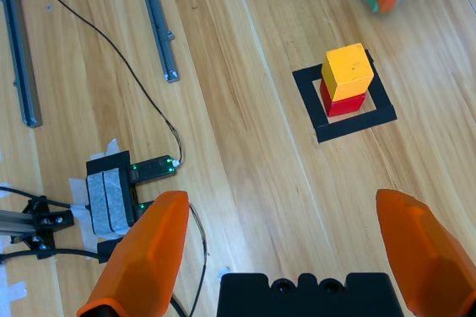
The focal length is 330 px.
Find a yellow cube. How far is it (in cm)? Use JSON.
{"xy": [348, 72], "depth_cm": 33.6}
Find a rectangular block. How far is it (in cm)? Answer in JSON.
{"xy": [346, 106], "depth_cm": 39.1}
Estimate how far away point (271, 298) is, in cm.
7.6
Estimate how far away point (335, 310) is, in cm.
7.3
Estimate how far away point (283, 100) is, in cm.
41.9
